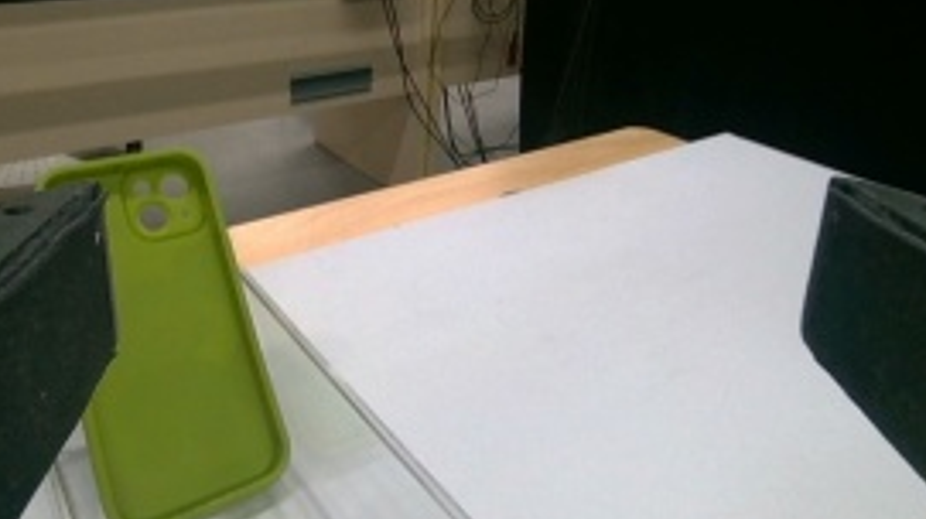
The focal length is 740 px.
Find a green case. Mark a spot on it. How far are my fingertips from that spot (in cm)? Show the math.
Where the fingertips would meet: at (440, 211), depth ~ 11.4 cm
Green case: at (182, 418), depth ~ 30.5 cm
Ahead = object depth - fingertip depth = 30.5 - 11.4 = 19.1 cm
Right of the fingertips ~ -9.0 cm
Down from the fingertips ~ 9.8 cm
Distance = sqrt(ahead**2 + right**2 + down**2) = sqrt(19.1**2 + (-9.0)**2 + 9.8**2) = 23.3 cm
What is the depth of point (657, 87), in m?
1.727
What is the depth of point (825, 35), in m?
1.355
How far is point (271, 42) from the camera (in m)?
1.602
